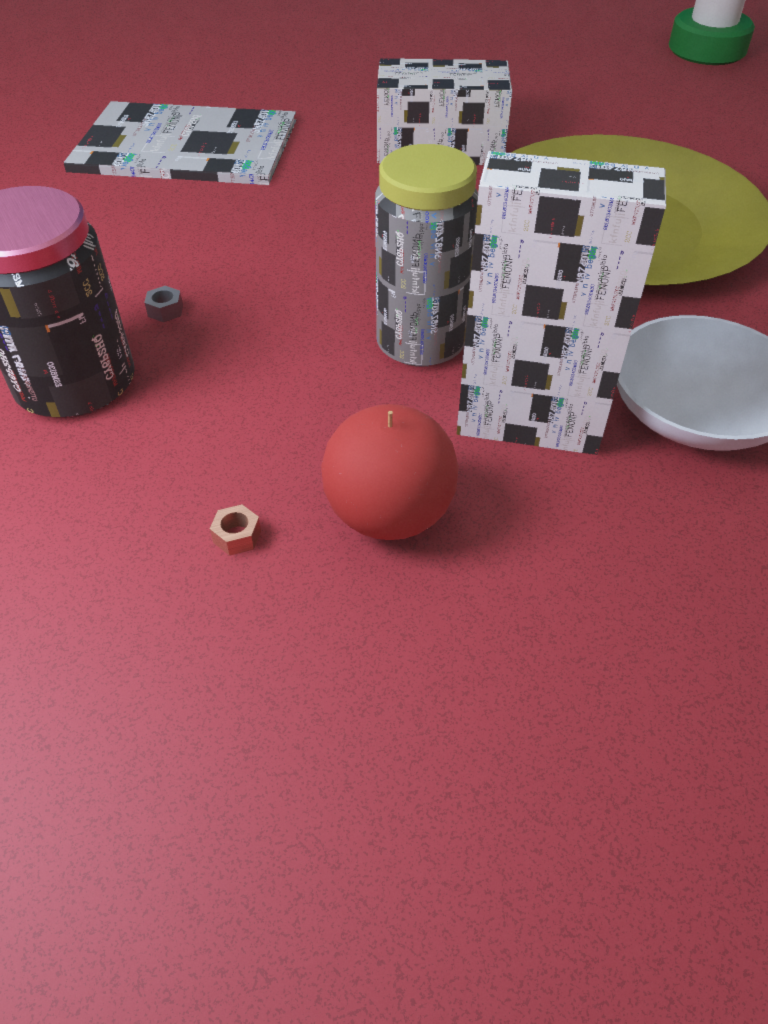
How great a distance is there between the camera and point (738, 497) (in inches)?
20.74

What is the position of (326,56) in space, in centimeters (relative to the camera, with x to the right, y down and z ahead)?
(-6.8, -53.9, 98.3)

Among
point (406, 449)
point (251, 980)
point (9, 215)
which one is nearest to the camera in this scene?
point (251, 980)

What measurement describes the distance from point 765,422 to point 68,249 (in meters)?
0.459

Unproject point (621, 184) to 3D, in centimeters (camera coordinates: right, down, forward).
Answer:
(12.2, -16.9, 42.8)

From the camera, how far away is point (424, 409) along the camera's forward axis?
1.905 feet

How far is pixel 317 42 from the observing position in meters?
1.011

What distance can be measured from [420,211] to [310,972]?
0.419 metres

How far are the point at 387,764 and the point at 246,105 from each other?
0.759 meters

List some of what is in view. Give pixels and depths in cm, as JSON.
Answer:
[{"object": "jar", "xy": [424, 252], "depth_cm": 53.3}, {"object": "bowl", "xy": [698, 381], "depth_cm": 59.4}]

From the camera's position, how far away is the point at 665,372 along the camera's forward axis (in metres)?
0.598

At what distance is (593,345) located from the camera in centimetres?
48.7

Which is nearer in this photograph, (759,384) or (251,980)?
(251,980)

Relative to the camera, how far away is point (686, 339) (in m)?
0.601

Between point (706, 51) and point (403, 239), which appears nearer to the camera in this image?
point (403, 239)

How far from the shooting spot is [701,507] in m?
0.521

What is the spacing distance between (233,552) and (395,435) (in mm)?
122

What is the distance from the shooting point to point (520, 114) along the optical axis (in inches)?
34.75
